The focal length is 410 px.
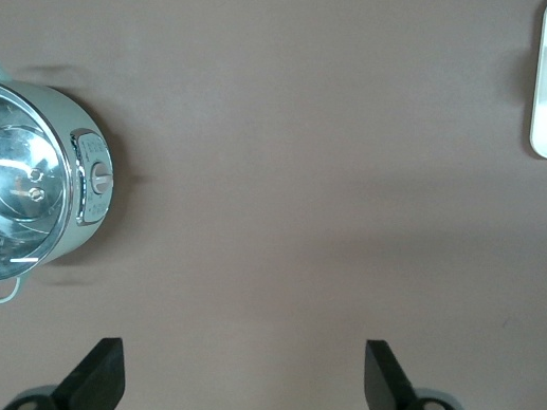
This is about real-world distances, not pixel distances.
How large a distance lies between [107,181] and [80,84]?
166mm

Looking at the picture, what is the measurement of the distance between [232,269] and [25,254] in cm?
27.5

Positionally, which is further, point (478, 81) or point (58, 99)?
point (478, 81)

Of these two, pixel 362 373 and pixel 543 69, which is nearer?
pixel 543 69

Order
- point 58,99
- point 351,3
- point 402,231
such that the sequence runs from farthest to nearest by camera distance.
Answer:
point 402,231 > point 351,3 > point 58,99

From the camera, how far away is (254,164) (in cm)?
59.2

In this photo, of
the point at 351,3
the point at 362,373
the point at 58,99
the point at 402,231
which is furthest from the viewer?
the point at 362,373

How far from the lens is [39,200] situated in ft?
1.803

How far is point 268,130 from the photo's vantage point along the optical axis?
583mm

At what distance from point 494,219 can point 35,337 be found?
72.9 cm

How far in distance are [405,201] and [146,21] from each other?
0.444m

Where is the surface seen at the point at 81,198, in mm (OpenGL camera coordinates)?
(-230, 8, -489)

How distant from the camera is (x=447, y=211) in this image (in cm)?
59.7

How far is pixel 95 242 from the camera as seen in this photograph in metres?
0.616

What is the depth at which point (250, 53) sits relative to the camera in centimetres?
56.6

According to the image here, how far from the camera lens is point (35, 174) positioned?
0.546 metres

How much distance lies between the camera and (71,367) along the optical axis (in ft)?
2.138

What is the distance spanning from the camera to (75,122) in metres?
0.507

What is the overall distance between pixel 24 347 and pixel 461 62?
78.7cm

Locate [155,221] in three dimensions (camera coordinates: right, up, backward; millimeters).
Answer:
(-176, -24, -609)

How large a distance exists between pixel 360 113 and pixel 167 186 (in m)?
0.295

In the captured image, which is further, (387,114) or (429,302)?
(429,302)

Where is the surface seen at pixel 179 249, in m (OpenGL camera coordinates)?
(-0.142, -0.068, -0.615)
